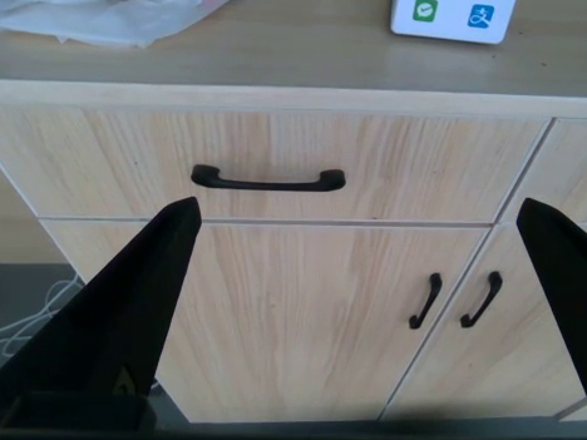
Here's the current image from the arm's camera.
Taking depth into account, the surface at (x=341, y=59) and the surface at (x=479, y=360) are 56.3 cm apart.
Between the surface at (x=329, y=247) and the surface at (x=553, y=68), the one lying at greater depth is the surface at (x=329, y=247).
When the surface at (x=479, y=360) and the surface at (x=341, y=59) are compared by distance to the camera, the closer is the surface at (x=341, y=59).
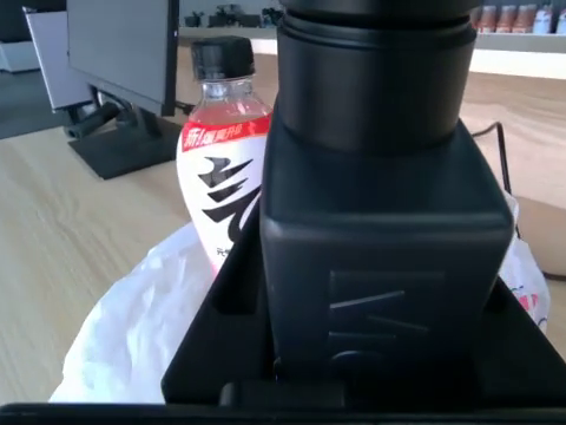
Taking depth into account, the surface at (x=208, y=60) and the surface at (x=157, y=97) are 35.0 cm apart.
Between the surface at (x=208, y=60) and the surface at (x=387, y=341), the one lying at greater depth is the surface at (x=208, y=60).
When the surface at (x=157, y=97) and the surface at (x=360, y=190) are compared by distance to the camera, the closer is the surface at (x=360, y=190).
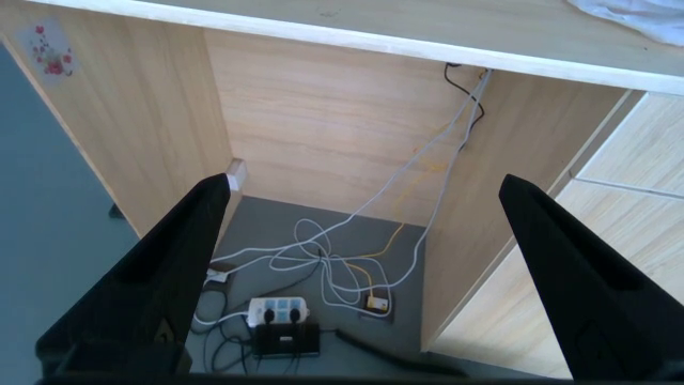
Taking depth into account, the surface at (x=564, y=112) and the surface at (x=369, y=281) are 83.9 cm apart.
Between the surface at (x=392, y=122) and the surface at (x=564, y=112), the one lying at greater depth is the surface at (x=392, y=122).
When the surface at (x=544, y=167) and the surface at (x=241, y=85) are compared by distance to the camera, the closer is the surface at (x=544, y=167).
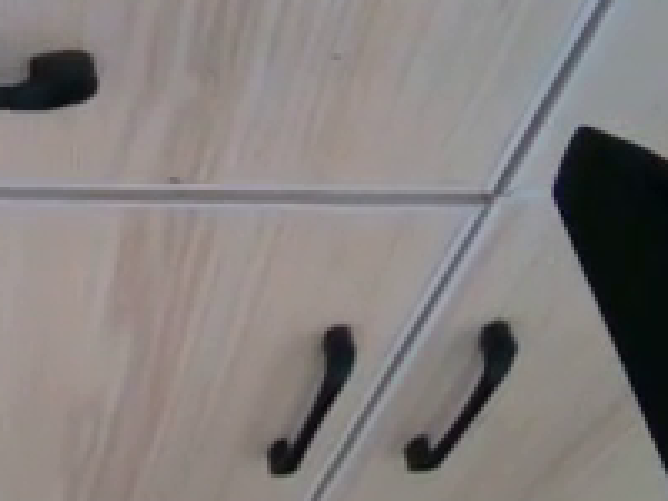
Taking depth into account, the surface at (x=125, y=465) and the surface at (x=328, y=325) are 15.1 cm apart.
Between the surface at (x=328, y=325) and the surface at (x=198, y=215), the one lying at greater depth is the surface at (x=328, y=325).
When the surface at (x=125, y=275) and the surface at (x=125, y=465) are compared by distance to the camera, the closer is the surface at (x=125, y=275).
